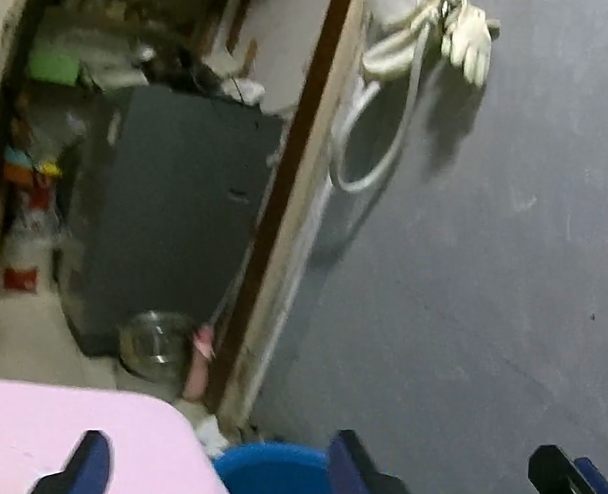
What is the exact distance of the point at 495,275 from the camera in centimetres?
68.4

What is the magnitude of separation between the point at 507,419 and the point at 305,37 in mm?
1285

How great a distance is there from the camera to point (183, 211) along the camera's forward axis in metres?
1.147

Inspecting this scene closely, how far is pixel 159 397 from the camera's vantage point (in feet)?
3.286

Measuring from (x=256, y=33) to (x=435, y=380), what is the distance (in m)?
1.532

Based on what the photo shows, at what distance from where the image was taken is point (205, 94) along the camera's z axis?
1.147 meters

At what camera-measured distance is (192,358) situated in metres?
1.069

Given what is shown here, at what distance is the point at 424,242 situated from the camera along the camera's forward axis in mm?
819

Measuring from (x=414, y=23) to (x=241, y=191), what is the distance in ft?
2.419

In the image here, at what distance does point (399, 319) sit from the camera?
2.730ft

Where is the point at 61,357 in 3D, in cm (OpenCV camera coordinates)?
(-74.2, 32.3, 105.3)

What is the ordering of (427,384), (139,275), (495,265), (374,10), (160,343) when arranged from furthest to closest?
(139,275) → (160,343) → (374,10) → (427,384) → (495,265)

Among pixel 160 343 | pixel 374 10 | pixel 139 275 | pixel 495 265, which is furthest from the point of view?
pixel 139 275

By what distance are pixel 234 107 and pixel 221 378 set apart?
2.573 feet

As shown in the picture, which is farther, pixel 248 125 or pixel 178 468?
pixel 248 125

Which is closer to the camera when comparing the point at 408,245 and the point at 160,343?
the point at 408,245

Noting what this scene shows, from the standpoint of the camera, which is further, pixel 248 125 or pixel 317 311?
pixel 248 125

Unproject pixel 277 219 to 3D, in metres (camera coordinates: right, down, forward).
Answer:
(-0.061, -0.066, 0.974)

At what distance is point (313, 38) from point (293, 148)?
22.78 inches

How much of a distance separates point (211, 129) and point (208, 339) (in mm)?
611

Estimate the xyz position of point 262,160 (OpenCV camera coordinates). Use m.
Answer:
(-0.122, -0.278, 1.270)

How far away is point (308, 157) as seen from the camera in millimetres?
922

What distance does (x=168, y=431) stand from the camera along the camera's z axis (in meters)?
0.292
